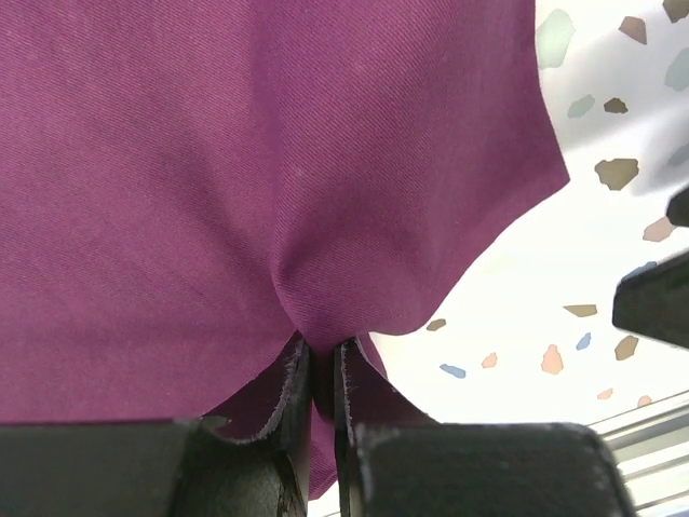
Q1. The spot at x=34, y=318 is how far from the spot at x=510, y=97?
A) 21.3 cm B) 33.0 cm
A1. A

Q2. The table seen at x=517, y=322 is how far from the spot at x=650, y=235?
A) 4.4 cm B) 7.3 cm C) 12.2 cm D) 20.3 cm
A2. B

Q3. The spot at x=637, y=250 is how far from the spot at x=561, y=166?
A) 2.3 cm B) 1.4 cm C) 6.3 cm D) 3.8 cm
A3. C

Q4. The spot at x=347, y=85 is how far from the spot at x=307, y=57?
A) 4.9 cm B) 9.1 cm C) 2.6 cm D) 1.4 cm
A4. D

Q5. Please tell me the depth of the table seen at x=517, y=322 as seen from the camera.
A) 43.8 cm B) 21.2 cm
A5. B

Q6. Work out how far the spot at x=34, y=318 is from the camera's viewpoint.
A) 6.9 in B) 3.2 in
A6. A

